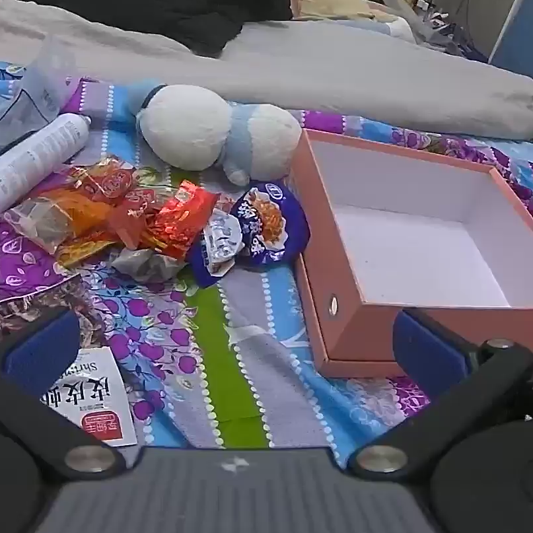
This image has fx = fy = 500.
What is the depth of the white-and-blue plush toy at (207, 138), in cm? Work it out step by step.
Actual span ≈ 11.1 cm
Edge pixels: (199, 170), (218, 95)
Apparent span = √((218 − 199)² + (170 − 95)²) = 77 px
Depth = focal length × actual span / apparent span = 500 × 11.1 / 77 = 72.1 cm
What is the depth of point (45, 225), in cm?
52.1
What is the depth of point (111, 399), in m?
0.40
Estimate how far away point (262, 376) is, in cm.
47.3
